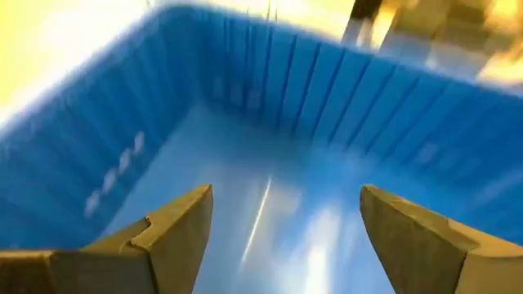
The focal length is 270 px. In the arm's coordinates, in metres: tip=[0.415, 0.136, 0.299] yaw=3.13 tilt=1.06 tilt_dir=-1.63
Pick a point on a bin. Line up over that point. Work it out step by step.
Bin: pixel (270, 203)
Going straight down, the gripper lands: below the picture
Error right in the picture ≈ 0.019 m
Error up in the picture ≈ 0.136 m
Picture right, in the arm's axes = (cos(yaw), sin(yaw)) = (cos(3.13), sin(3.13)) = (-1.000, 0.012)
Picture up, in the arm's axes = (-sin(yaw), cos(yaw)) = (-0.012, -1.000)
Move = error right * picture right + error up * picture up = 0.019 * (-1.000, 0.012) + 0.136 * (-0.012, -1.000) = (-0.021, -0.136) m
New position = tip + move = (0.415, 0.136) + (-0.021, -0.136) = (0.394, 0.000) m
Length of the move = sqrt((-0.021)^2 + (-0.136)^2) = 0.138 m
Lined up already (within 0.02 m)? 0.138 >= 0.02, so no
